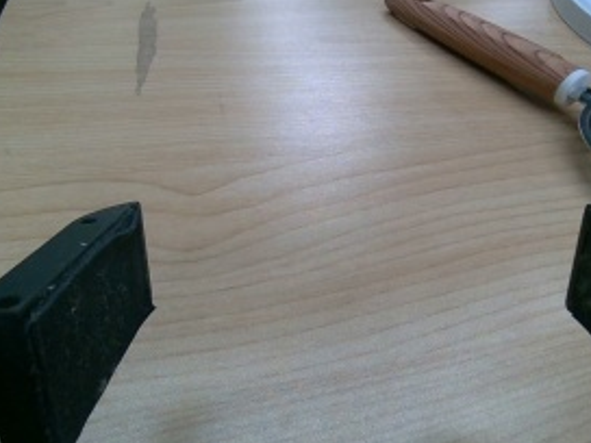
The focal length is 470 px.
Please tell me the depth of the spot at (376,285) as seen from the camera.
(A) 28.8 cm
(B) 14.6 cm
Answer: B
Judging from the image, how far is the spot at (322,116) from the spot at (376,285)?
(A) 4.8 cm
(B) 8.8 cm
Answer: B
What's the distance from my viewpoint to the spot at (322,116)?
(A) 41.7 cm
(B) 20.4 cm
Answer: B
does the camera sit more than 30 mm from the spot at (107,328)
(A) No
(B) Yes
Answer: B
